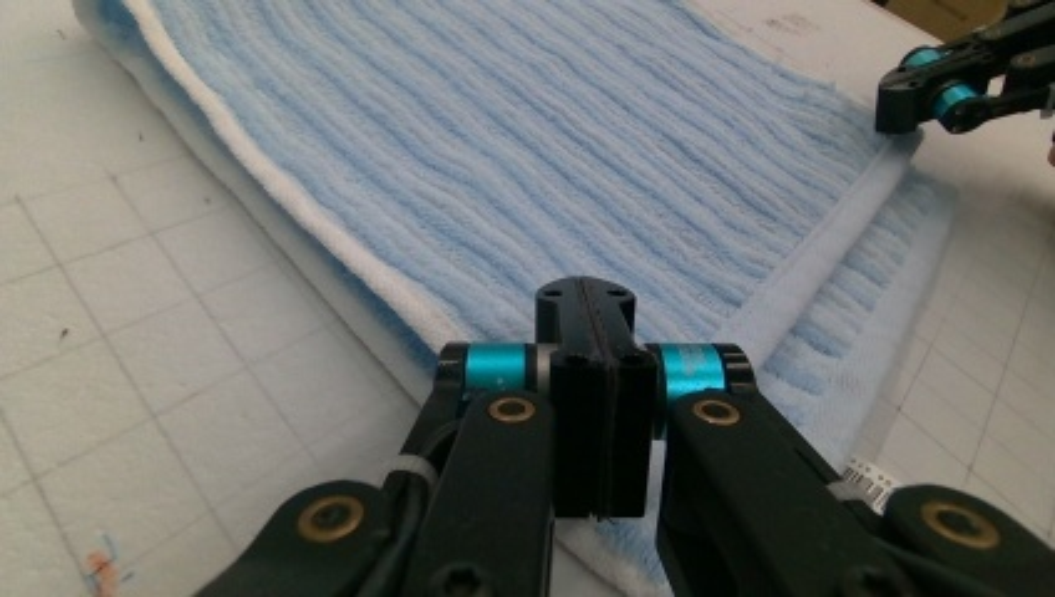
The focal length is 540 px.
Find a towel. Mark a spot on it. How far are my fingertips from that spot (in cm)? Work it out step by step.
Where the fingertips would meet: at (573, 334), depth ≈ 11.4 cm
Towel: at (503, 145), depth ≈ 19.4 cm
Ahead = object depth - fingertip depth = 19.4 - 11.4 = 8.0 cm
Right of the fingertips ≈ -1.8 cm
Down from the fingertips ≈ -6.3 cm
Total distance = √(ahead² + right² + down²) = √(8.0² + (-1.8)² + (-6.3)²) = 10.3 cm
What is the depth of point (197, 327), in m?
0.12
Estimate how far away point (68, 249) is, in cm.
12.7
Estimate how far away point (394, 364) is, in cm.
13.0
